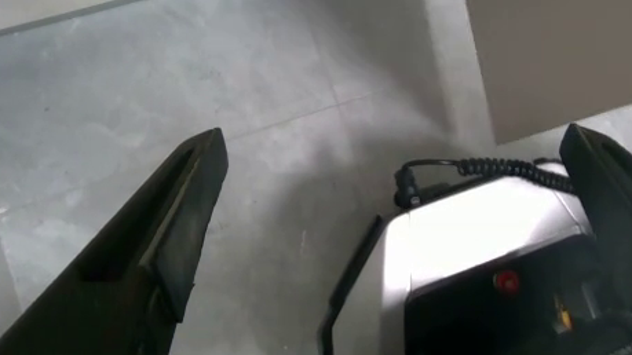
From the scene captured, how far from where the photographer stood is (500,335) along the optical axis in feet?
1.696

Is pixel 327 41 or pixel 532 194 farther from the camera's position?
pixel 327 41

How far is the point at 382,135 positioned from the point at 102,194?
17.88 inches

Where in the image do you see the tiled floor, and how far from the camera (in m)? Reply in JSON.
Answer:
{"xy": [269, 88], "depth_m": 0.770}

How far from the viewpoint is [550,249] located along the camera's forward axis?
532 mm

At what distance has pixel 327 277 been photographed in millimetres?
750

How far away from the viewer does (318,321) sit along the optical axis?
74.5cm

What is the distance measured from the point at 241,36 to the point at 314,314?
0.474 meters

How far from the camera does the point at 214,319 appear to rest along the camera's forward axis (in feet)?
2.420

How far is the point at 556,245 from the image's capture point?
1.751ft

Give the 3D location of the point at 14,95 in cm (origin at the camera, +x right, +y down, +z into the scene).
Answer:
(-46.5, -12.8, 74.9)

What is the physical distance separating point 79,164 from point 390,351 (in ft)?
1.805

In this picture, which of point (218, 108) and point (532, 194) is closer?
point (532, 194)

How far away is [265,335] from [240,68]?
43.5 centimetres

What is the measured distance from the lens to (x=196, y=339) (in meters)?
0.734

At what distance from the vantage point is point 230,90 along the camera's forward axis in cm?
76.6

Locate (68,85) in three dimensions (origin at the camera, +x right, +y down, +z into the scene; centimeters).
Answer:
(-38.9, -14.5, 75.3)
